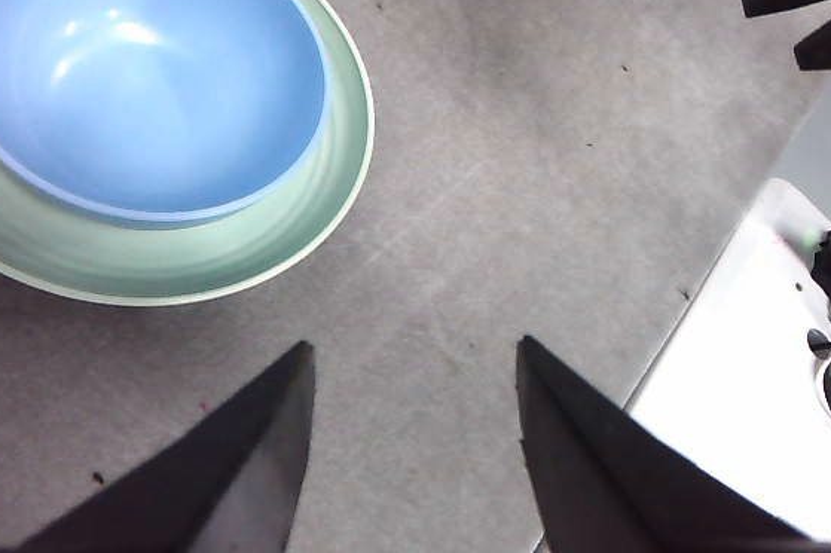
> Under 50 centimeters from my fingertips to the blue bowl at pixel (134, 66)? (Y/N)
Y.
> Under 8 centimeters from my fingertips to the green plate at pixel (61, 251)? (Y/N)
N.
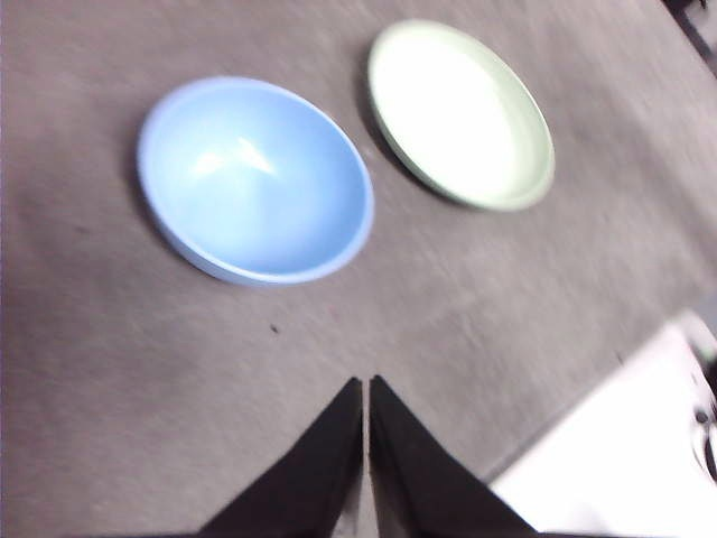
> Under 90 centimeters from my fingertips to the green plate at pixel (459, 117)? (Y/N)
Y.
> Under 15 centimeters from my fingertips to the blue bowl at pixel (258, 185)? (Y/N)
N.
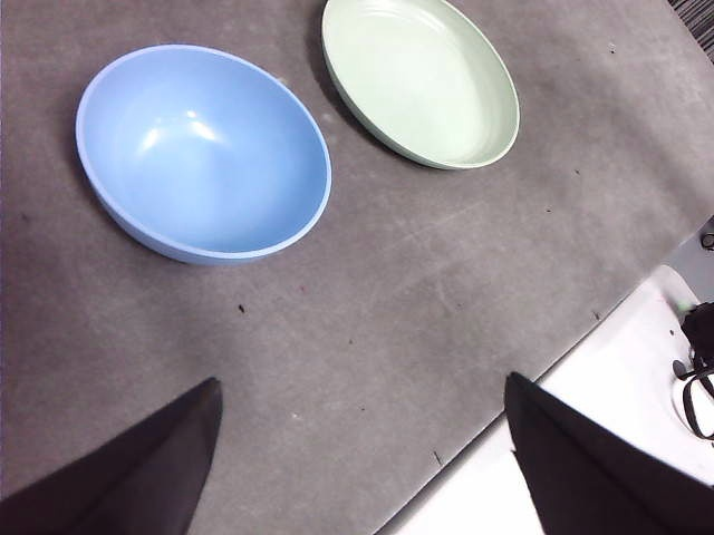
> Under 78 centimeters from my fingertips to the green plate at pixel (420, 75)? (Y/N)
Y.
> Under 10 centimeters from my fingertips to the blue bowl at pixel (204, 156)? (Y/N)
N.
